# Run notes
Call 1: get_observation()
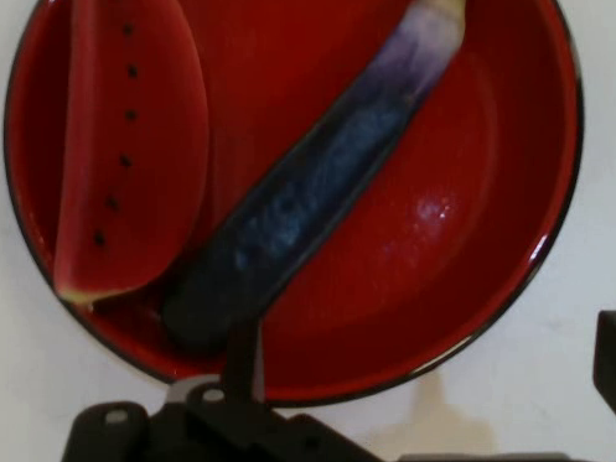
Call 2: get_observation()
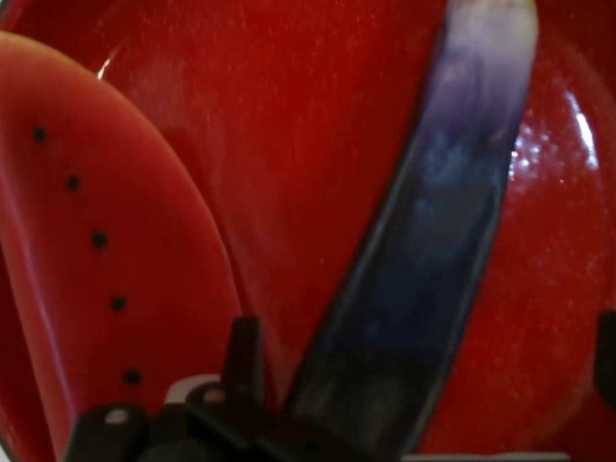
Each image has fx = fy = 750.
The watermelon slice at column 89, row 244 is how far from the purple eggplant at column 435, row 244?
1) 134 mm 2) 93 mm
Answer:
2) 93 mm
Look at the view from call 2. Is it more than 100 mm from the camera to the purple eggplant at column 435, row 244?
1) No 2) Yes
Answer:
2) Yes
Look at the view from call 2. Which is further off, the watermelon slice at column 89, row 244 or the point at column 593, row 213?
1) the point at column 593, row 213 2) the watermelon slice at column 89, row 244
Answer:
1) the point at column 593, row 213
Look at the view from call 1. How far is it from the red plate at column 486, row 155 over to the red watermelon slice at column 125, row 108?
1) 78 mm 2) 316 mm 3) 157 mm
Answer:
3) 157 mm
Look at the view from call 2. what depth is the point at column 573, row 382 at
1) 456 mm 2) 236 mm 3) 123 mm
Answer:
2) 236 mm
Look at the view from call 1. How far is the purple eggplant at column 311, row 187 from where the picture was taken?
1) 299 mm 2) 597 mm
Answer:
1) 299 mm
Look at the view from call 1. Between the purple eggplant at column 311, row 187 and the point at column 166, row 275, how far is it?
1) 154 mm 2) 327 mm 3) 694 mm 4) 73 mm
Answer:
4) 73 mm
